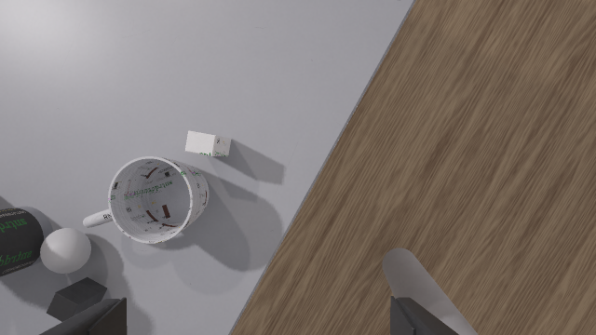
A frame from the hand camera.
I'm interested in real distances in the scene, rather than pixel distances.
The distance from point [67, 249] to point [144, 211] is 3 in.
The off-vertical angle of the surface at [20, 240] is 0°.
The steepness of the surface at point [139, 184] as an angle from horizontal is 84°.
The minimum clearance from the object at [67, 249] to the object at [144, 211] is 1 in.
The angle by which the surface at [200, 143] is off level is 0°.
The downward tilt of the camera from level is 85°.
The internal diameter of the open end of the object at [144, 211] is 3 in.
